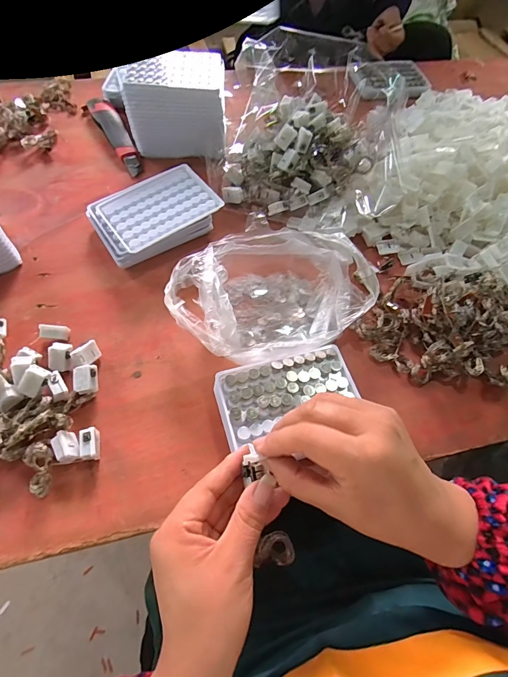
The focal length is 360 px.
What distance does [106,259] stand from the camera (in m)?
0.447

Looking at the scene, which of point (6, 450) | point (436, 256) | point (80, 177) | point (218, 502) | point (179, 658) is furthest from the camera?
point (80, 177)

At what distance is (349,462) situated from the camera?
0.690 ft

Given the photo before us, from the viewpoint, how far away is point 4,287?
42.1cm

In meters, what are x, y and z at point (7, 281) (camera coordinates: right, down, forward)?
(-0.288, -0.067, 0.426)

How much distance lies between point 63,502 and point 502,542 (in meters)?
0.335

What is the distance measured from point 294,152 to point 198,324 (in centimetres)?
27.3

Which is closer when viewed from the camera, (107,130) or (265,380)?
(265,380)

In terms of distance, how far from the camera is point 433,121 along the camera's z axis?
50.9cm

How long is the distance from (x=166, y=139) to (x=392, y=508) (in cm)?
52.9

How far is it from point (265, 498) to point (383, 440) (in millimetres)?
91

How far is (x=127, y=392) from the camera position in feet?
1.213

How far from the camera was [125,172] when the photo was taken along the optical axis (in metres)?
0.519

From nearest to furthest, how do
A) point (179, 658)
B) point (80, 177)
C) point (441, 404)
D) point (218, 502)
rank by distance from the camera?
point (179, 658), point (218, 502), point (441, 404), point (80, 177)

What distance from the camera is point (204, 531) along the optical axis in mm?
251

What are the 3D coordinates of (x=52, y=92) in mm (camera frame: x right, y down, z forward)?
(-326, -398, 588)

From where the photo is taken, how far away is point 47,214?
1.575ft

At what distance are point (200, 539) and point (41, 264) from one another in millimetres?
374

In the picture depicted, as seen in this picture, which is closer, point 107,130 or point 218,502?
point 218,502

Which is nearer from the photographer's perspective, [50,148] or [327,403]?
[327,403]

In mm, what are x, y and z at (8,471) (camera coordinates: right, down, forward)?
(-221, 120, 328)

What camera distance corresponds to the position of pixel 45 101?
57.7cm

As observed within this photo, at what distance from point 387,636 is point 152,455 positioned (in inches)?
9.12
